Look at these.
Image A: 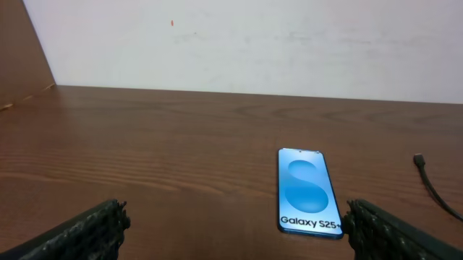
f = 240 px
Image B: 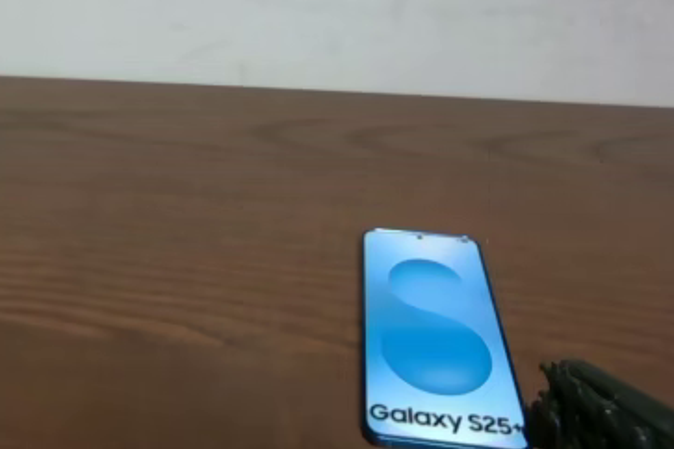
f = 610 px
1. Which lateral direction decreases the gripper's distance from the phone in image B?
right
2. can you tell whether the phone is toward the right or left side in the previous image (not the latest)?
right
